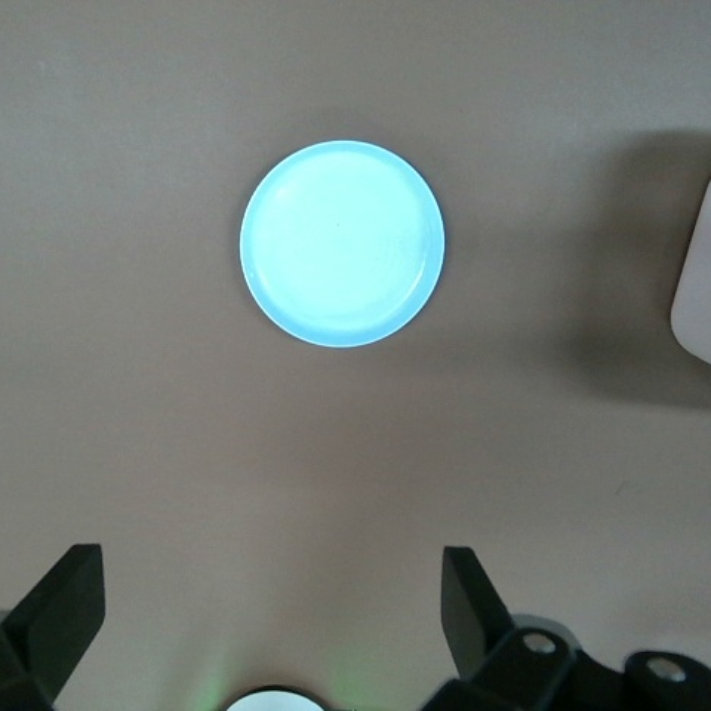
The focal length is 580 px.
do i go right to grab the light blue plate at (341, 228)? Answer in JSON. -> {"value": true}
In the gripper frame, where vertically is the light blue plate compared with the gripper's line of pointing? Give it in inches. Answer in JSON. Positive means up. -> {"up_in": 6.0}
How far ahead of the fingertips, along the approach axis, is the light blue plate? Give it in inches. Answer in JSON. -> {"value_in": 15.0}
